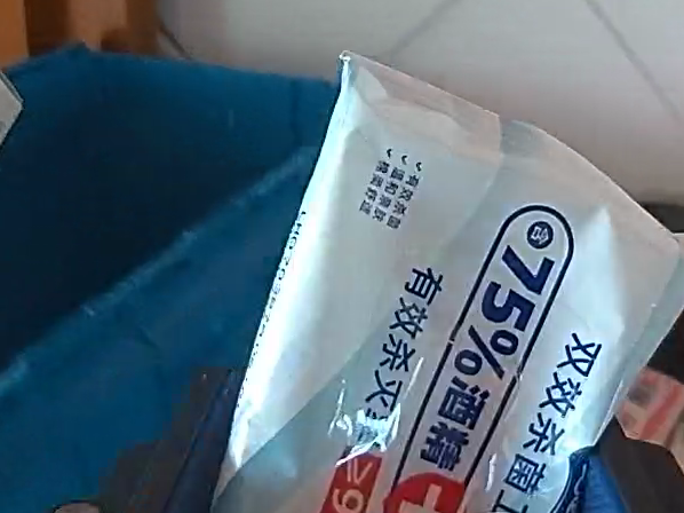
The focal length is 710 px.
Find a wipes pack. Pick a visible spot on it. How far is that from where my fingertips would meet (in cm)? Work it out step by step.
Where the fingertips would meet: at (402, 391), depth ≈ 12.9 cm
Wipes pack: at (469, 300), depth ≈ 10.1 cm
Ahead = object depth − fingertip depth = 10.1 − 12.9 = -2.8 cm
Right of the fingertips ≈ 0.9 cm
Down from the fingertips ≈ -2.1 cm
Straight-line distance = √(ahead² + right² + down²) = √((-2.8)² + 0.9² + (-2.1)²) = 3.6 cm
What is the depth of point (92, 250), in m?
0.75
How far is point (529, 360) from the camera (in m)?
0.10
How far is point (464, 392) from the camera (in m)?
0.10
